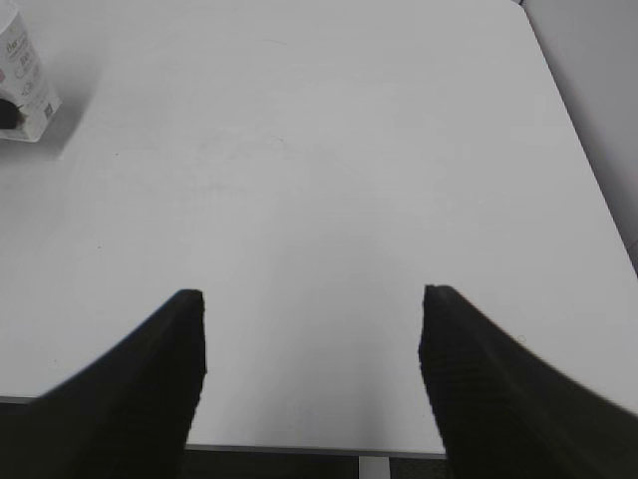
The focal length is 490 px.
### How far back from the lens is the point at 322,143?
Around 19.1 inches.

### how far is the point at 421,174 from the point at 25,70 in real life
Around 13.9 inches.

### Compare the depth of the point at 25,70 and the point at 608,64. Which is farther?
The point at 608,64.

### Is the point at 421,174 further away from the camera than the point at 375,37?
Nope.

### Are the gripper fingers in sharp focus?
No, the dark gripper fingers look blurry.

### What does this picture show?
It shows a mostly bare white tabletop seen from above, with two dark gripper fingers at the bottom and part of a white printed object at the upper left edge.

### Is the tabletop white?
Yes, the tabletop is white.

